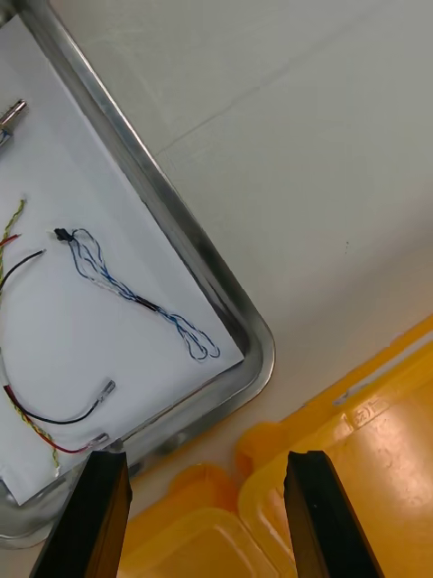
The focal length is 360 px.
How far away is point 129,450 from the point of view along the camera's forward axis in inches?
10.53

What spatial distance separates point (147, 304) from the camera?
0.273 metres

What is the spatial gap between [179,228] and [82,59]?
0.421 feet

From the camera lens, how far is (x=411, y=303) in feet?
0.948

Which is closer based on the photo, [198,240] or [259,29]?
[198,240]

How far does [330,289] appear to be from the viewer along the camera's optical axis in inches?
11.18

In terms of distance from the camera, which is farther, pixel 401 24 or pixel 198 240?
pixel 401 24

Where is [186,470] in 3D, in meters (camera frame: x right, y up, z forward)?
(-0.018, -0.146, 0.286)

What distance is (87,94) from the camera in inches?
9.24

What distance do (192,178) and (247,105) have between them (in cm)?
7.0

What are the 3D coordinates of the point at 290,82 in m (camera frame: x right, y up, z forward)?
(0.063, 0.158, 0.270)

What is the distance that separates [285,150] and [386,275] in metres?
0.129

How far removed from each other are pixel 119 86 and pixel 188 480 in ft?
1.007

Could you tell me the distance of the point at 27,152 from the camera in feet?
0.853

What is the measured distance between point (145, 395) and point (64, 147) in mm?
197

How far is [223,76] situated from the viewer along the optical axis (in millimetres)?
267

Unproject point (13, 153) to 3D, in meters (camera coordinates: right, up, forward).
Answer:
(-0.143, 0.100, 0.259)

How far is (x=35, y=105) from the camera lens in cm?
25.8

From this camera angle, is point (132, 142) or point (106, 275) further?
point (106, 275)

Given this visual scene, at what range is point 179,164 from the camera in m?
0.270

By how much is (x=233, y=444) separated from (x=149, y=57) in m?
0.307
